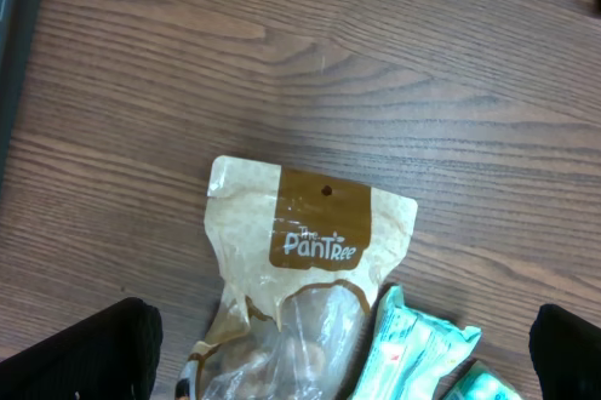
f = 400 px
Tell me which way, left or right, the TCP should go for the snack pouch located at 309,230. left
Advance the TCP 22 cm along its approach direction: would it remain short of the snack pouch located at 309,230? no
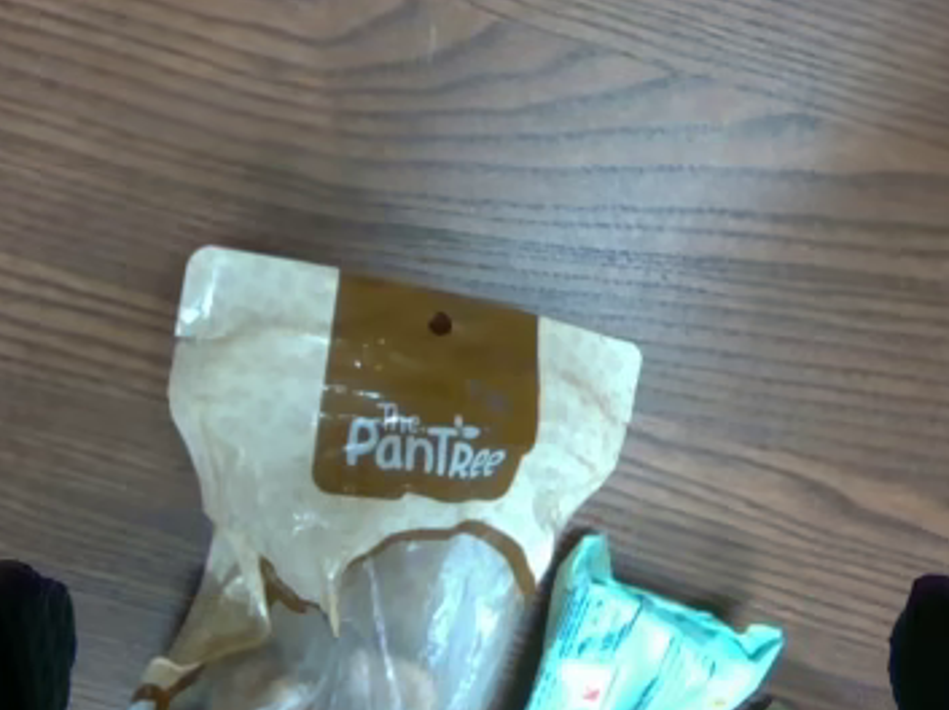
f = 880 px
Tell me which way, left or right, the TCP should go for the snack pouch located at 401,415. left
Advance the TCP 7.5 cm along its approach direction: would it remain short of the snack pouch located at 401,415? yes
